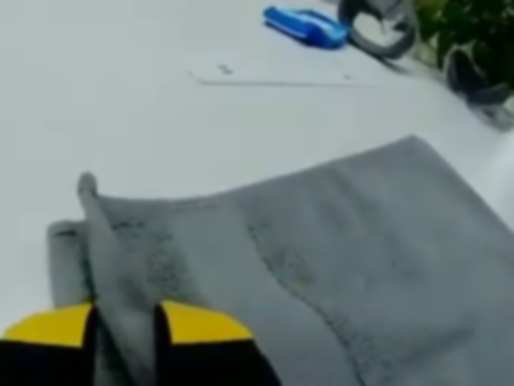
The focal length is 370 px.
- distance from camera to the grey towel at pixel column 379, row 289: 20.3 cm
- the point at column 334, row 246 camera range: 21.7 cm
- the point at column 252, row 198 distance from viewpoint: 22.1 cm
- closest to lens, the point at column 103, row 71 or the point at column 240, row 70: The point at column 103, row 71
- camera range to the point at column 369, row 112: 41.5 cm
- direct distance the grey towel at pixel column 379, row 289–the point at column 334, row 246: 3.9 cm
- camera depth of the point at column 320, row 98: 39.6 cm
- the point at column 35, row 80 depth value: 24.4 cm
